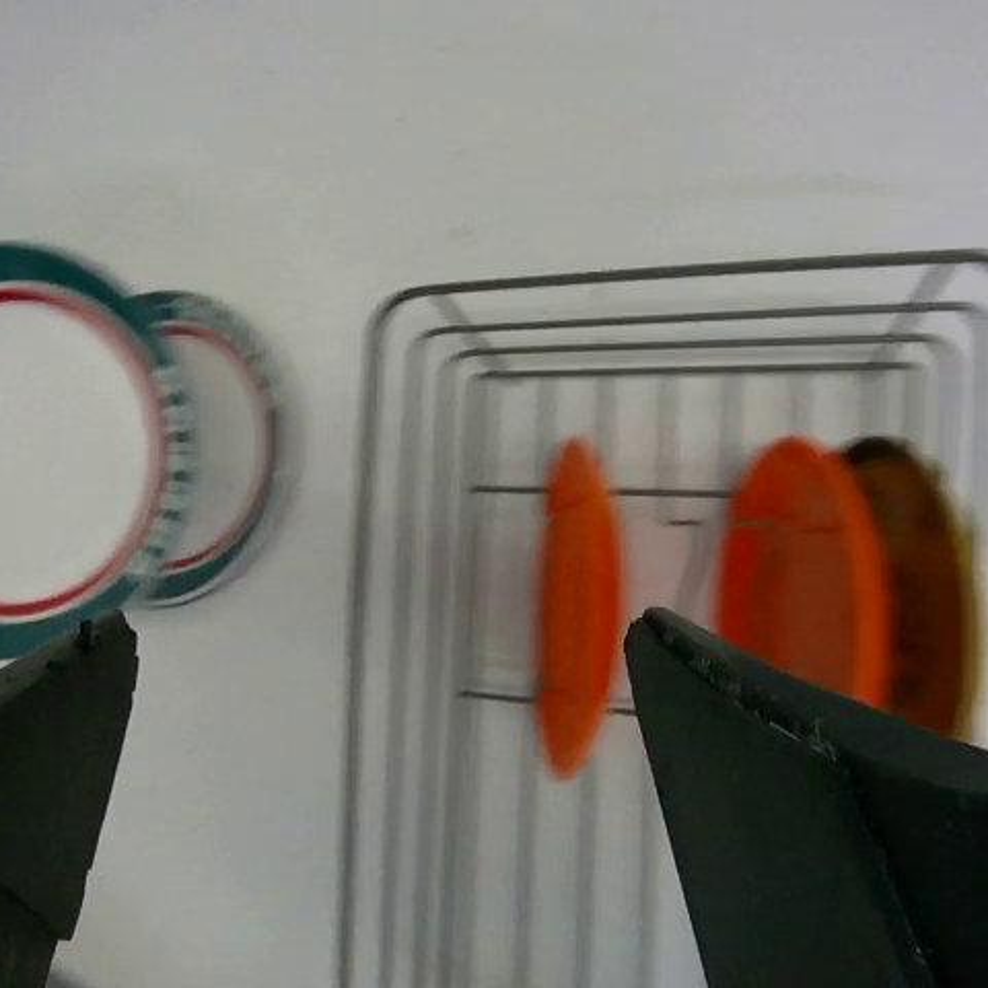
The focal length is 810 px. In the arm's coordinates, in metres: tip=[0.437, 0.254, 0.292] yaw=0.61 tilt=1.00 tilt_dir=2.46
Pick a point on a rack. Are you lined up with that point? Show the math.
Rack: at (490, 873)
Where the gripper would land if lowered straight down: (598, 602)
Error right in the image ≈ -0.063 m
Error up in the image ≈ -0.146 m
Image right, in the arm's axes = (cos(yaw), sin(yaw)) = (cos(0.61), sin(0.61)) = (0.820, 0.573)
Image up, in the arm's axes = (-sin(yaw), cos(yaw)) = (-0.573, 0.820)
Move = error right × image right + error up × image up = -0.063 × (0.820, 0.573) + (-0.146) × (-0.573, 0.820) = (0.032, -0.156) m
Target = tip + move = (0.437, 0.254) + (0.032, -0.156) = (0.469, 0.098) m
Length of the move = √(0.032² + (-0.156)²) = 0.159 m
Lined up (within 0.02 m)? 0.159 ≥ 0.02, so no
